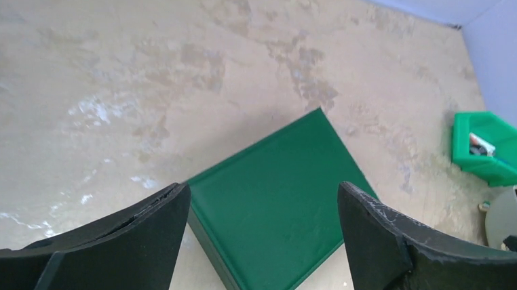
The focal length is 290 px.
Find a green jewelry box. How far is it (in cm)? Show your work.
Position in the image: (264, 218)
Opposite edges: (246, 148), (316, 268)
Span in the image = sqrt((316 - 246)**2 + (268 - 148)**2) = 139 px
Physical span ~ 16.7 cm
Depth = focal length * physical span / span in the image = 290 * 16.7 / 139 = 34.8 cm
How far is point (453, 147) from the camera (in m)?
0.631
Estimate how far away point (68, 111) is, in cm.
37.1
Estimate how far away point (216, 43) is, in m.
0.495
